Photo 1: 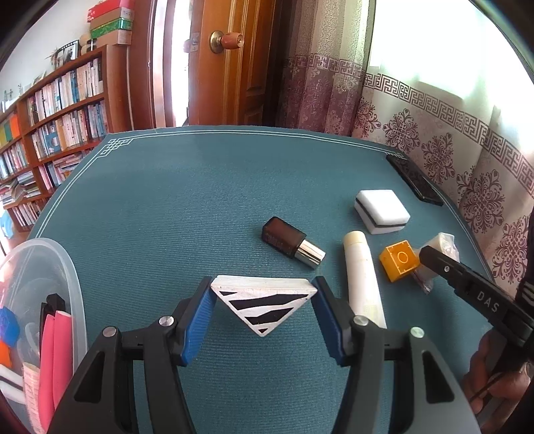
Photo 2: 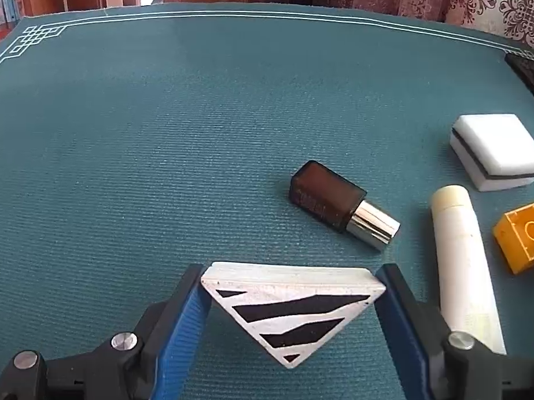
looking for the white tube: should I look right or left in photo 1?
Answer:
right
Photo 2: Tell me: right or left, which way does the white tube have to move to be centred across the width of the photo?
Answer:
left
